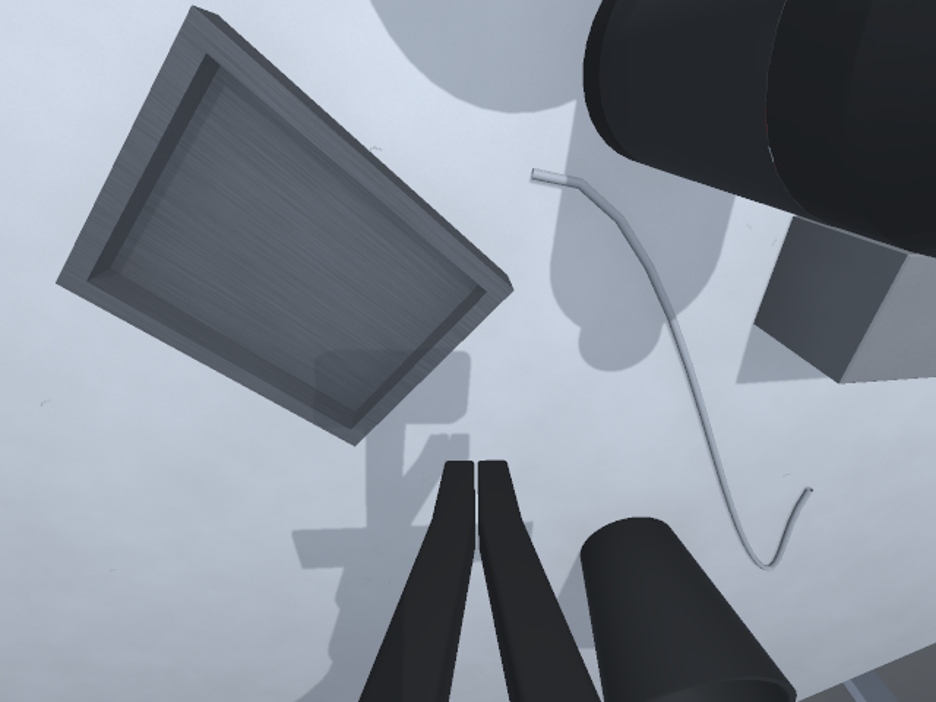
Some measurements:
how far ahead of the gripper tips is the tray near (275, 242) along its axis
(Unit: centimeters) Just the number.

5.2

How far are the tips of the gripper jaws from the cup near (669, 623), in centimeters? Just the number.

14.3

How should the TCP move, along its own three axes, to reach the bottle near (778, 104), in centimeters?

4.2 to the right / 9.2 up / 2.7 back

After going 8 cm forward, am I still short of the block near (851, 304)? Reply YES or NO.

NO

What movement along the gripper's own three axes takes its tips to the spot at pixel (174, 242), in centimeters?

10.3 to the left / 5.9 up / 4.9 forward

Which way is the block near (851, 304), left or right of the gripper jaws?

right

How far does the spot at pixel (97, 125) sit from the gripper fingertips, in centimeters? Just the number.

15.6

